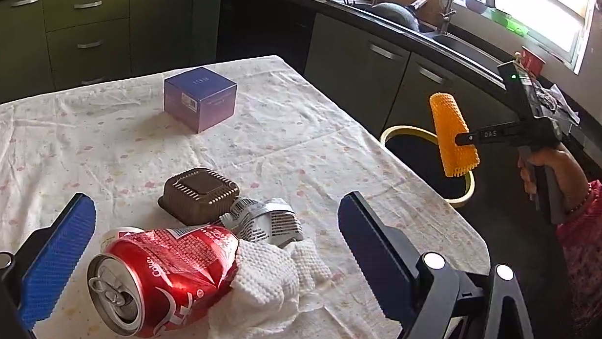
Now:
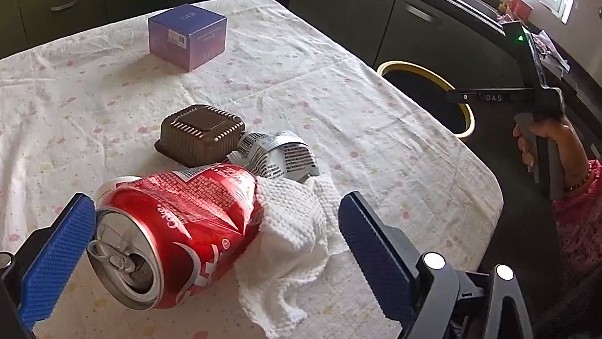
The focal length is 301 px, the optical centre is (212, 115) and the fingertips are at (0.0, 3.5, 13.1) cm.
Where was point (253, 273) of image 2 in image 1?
[224, 319]
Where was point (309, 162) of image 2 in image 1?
[294, 228]
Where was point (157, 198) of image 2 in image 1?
[148, 251]
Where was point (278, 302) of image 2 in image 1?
out of view
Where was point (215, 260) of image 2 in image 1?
[189, 305]
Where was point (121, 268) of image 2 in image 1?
[113, 301]
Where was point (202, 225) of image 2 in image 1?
[183, 276]
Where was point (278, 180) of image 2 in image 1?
[258, 244]
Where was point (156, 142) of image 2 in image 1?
[159, 197]
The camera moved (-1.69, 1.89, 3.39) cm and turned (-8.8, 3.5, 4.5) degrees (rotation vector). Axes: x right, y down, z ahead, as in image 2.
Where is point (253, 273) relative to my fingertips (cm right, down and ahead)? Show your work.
Same point in image 1: (224, 319)
Lens distortion: large, but it has little effect on this depth
Without the rotation = (224, 319) rotated by (8.8, -3.5, -4.5) degrees = (218, 256)
Disparity in x = 218 - 253 = -35 px
Pixels from centre = 218 - 212 = 6 px
Depth = (focal length × move right - pixels from centre × move ahead) / disparity = (301 × (-1.69) - 6 × 3.39) / (-35) = (-508.69 - 20.34) / (-35) = -529.03 / (-35) = 15.1 cm
Right of the camera ≈ 2.3 cm
Down from the camera ≈ 8.8 cm
From the fingertips = (right, down, depth) - fingertips = (2.3, 8.8, 15.1) - (0.0, 3.5, 13.1) = (2.3, 5.3, 2.0) cm
Would closing now pinch that exact spot? no
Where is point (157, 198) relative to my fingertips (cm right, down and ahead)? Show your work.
Same point in image 1: (148, 251)
Lens distortion: too large to triangulate
Estimated depth ≈ 13.9 cm
Right of the camera ≈ -2.7 cm
Down from the camera ≈ 4.0 cm
From the fingertips = (right, down, depth) - fingertips = (-2.7, 4.0, 13.9) - (0.0, 3.5, 13.1) = (-2.7, 0.5, 0.8) cm
Would closing now pinch that exact spot? maybe
